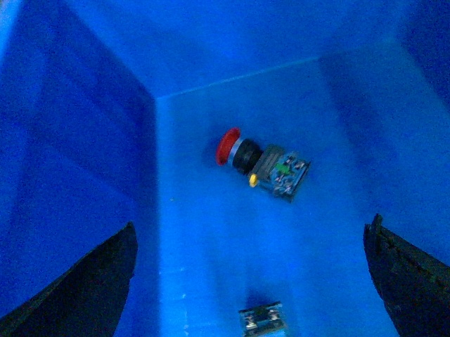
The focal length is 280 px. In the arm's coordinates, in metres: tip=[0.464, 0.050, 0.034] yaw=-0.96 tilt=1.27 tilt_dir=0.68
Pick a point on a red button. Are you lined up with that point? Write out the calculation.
Red button: pixel (260, 163)
Going straight down, the gripper lands at: (274, 326)
Offset right in the image ≈ 0.003 m
Offset up in the image ≈ 0.127 m
Image right, in the arm's axes = (cos(yaw), sin(yaw)) = (cos(-0.96), sin(-0.96)) = (0.574, -0.819)
Image up, in the arm's axes = (-sin(yaw), cos(yaw)) = (0.819, 0.574)
Move = offset right · image right + offset up · image up = 0.003 · (0.574, -0.819) + 0.127 · (0.819, 0.574) = (0.106, 0.070) m
Goal = tip + move = (0.464, 0.050) + (0.106, 0.070) = (0.570, 0.120) m
Distance to move = √(0.106² + 0.070²) = 0.127 m
Lined up (within 0.02 m)? 0.127 ≥ 0.02, so no
